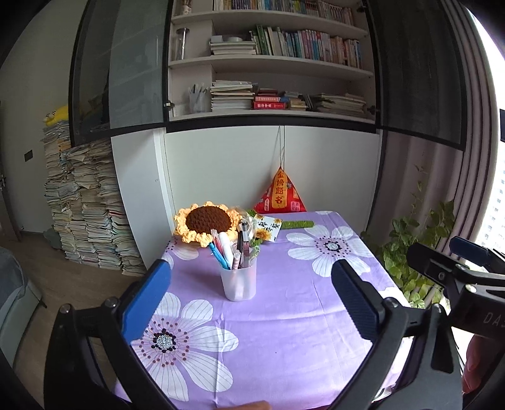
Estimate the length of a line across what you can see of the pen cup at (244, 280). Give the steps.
Physical size ≈ 6.4 cm
Edge pixels: (223, 285), (256, 278)
Size in pixels = sqrt((256 - 223)^2 + (285 - 278)^2) = 34 px
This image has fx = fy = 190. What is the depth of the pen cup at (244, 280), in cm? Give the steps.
Depth = focal length * physical size / size in pixels = 190 * 6.4 / 34 = 35.8 cm
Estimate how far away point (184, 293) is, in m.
0.37
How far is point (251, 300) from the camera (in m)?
0.36
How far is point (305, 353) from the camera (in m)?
0.25
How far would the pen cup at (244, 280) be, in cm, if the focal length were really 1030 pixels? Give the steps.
Depth = focal length * physical size / size in pixels = 1030 * 6.4 / 34 = 193.9 cm
